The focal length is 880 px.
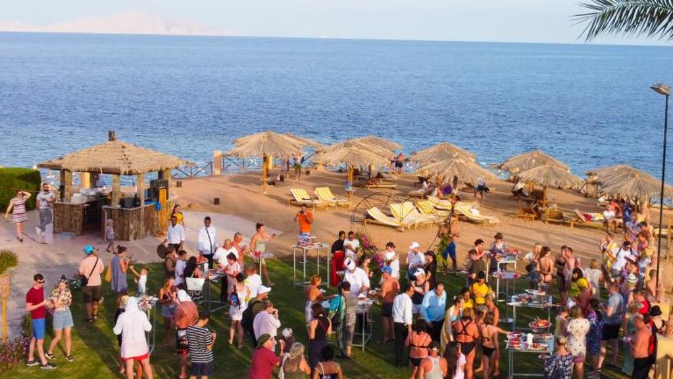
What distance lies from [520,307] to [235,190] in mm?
15601

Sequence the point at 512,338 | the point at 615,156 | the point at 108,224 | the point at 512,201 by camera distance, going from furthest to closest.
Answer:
1. the point at 615,156
2. the point at 512,201
3. the point at 108,224
4. the point at 512,338

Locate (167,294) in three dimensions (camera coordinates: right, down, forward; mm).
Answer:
(-2739, 1721, 14914)

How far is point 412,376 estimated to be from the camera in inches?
522

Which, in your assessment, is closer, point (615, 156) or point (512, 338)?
point (512, 338)

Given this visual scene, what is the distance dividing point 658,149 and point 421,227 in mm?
55344

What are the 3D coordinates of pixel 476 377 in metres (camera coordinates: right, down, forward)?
(2.24, 3.01, 14.00)

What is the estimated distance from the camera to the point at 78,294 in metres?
18.7

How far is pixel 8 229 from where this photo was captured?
24.6m

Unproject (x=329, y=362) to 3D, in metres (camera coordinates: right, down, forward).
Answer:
(-0.07, 2.25, 11.56)

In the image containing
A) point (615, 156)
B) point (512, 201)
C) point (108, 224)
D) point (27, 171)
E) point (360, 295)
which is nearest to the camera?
point (360, 295)

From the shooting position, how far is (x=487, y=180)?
2790 centimetres

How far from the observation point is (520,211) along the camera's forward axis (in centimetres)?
2942

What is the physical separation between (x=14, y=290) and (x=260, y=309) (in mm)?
6522

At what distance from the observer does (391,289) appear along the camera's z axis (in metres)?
15.7

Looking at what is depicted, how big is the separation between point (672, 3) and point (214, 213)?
20.9m

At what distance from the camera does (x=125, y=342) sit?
13.5 metres

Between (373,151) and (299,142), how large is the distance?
3419 millimetres

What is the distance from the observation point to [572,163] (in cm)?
6479

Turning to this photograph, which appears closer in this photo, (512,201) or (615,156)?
(512,201)

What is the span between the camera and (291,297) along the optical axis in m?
18.5

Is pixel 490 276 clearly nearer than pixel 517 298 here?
No

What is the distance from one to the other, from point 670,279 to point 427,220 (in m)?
7.48
